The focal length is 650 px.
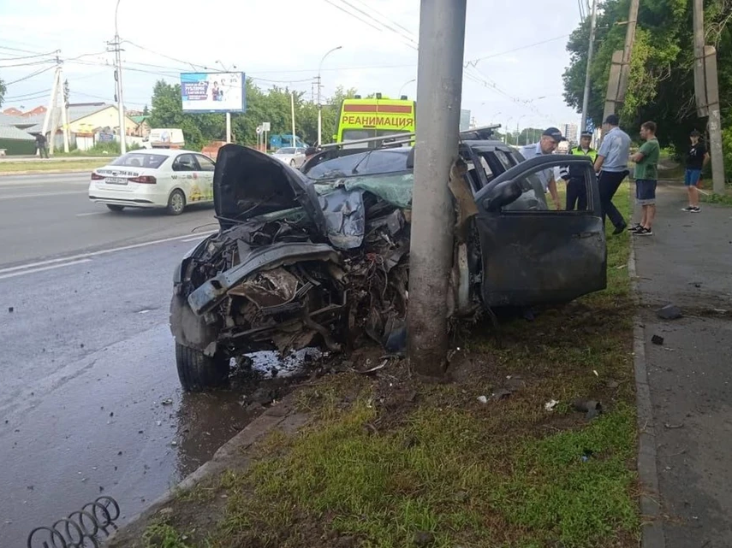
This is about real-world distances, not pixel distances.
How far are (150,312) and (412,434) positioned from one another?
4.07 meters

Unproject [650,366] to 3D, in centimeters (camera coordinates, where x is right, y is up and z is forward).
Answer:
(211, -69, 478)

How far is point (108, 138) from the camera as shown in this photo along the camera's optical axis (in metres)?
78.5

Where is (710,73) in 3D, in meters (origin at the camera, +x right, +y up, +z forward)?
(8.43, 4.93, 15.78)

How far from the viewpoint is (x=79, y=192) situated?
767 inches

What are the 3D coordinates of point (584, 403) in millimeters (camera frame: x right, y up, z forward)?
(1364, -813, 4033)

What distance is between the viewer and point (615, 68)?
14694 millimetres

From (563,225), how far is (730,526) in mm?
2780

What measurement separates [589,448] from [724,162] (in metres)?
19.4

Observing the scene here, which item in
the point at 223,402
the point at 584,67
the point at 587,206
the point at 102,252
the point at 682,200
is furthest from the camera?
the point at 584,67

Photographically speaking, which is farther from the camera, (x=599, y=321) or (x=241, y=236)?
(x=599, y=321)

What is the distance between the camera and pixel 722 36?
1880 centimetres

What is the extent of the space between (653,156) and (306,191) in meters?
7.04

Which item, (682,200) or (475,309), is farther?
(682,200)

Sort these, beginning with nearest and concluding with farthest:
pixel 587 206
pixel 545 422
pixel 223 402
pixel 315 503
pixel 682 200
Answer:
pixel 315 503
pixel 545 422
pixel 223 402
pixel 587 206
pixel 682 200

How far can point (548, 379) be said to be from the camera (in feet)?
14.7

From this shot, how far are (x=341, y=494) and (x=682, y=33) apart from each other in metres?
21.0

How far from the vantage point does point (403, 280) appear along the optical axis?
488 centimetres

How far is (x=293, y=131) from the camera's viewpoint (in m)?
70.3

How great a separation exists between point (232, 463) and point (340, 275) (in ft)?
5.49

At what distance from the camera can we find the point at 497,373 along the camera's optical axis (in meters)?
4.57

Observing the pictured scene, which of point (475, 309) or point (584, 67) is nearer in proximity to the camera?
point (475, 309)

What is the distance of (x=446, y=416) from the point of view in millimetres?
3866
